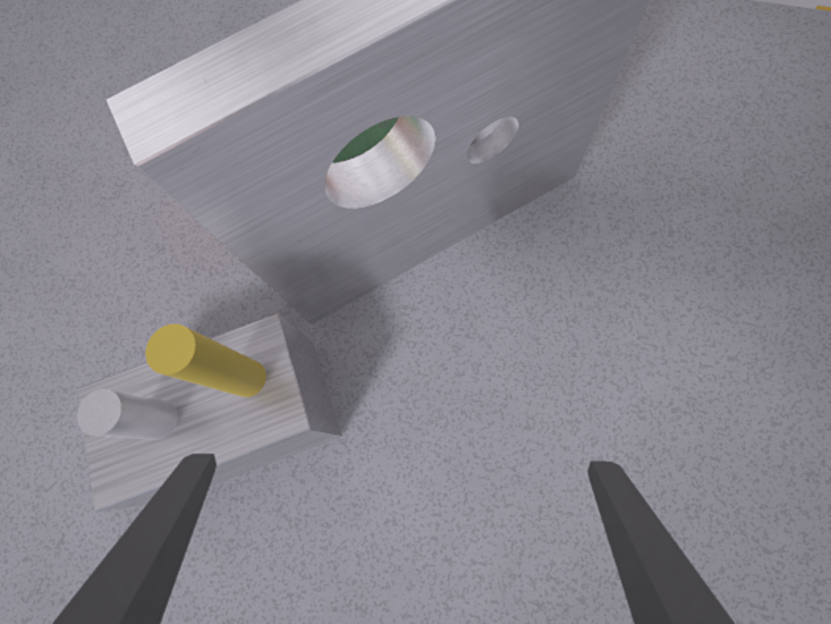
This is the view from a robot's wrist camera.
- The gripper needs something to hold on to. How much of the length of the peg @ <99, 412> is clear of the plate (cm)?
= 3
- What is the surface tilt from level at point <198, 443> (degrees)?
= 0
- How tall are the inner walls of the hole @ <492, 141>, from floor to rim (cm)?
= 1
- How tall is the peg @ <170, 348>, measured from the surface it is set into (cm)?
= 5
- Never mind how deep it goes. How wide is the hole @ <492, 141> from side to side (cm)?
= 2
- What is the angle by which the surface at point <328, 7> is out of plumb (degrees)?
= 90
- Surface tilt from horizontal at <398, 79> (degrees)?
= 90
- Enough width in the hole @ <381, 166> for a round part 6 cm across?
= no
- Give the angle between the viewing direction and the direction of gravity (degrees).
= 17
